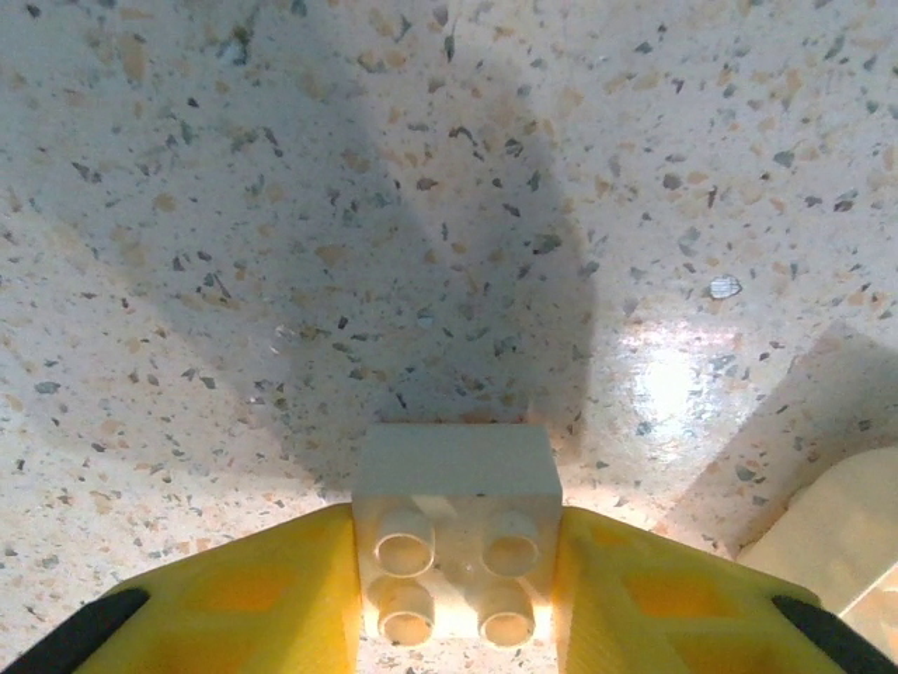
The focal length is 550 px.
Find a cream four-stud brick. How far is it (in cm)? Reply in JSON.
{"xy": [456, 485], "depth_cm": 8.5}
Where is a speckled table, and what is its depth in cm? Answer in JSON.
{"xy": [281, 211], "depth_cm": 8.4}
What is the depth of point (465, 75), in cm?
7.6
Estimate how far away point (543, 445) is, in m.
0.093
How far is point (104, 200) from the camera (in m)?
0.083
